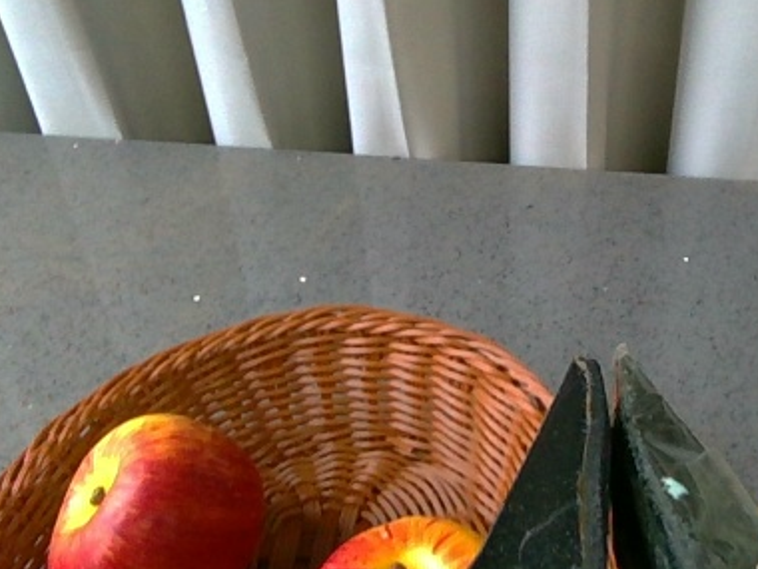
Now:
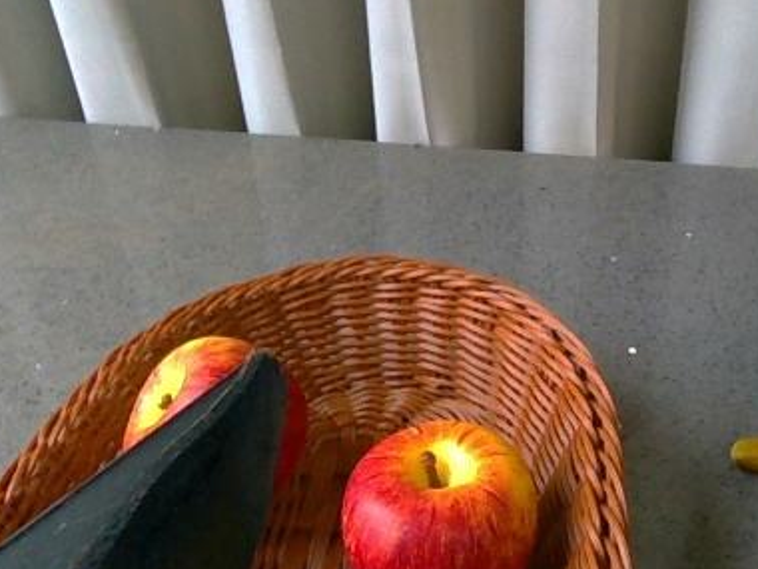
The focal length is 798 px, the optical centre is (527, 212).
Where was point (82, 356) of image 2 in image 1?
[25, 412]
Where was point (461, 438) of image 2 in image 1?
[437, 544]
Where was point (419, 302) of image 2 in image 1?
[391, 358]
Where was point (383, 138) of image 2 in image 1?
[360, 150]
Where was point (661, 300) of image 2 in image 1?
[657, 337]
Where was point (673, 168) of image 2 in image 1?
[668, 182]
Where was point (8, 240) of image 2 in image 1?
out of view
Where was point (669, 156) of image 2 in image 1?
[664, 168]
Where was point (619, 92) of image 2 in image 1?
[611, 101]
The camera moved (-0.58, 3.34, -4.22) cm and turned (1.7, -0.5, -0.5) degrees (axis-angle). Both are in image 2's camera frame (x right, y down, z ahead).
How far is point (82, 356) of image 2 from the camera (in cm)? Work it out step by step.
In image 1: (25, 412)
Lens distortion: small
Corrected for the turn = (25, 412) rotated by (-1.7, 0.5, 0.5) degrees = (29, 432)
Shift in y = 432 - 356 = 76 px
Pixels from centre = 432 - 212 = 220 px
Depth = (focal length · move down - pixels from centre · move ahead) / shift = (798 · 3.34 - 220 · (-4.22)) / 76 = (2665.32 - (-928.4)) / 76 = 3593.72 / 76 = 47.3 cm
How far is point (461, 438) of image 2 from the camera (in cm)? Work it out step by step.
In image 1: (437, 544)
Lens distortion: small
Corrected for the turn = (437, 544) rotated by (-1.7, 0.5, 0.5) degrees = (440, 571)
Shift in y = 571 - 438 = 133 px
Pixels from centre = 571 - 212 = 359 px
Depth = (focal length · move down - pixels from centre · move ahead) / shift = (798 · 3.34 - 359 · (-4.22)) / 133 = (2665.32 - (-1514.98)) / 133 = 4180.3 / 133 = 31.4 cm
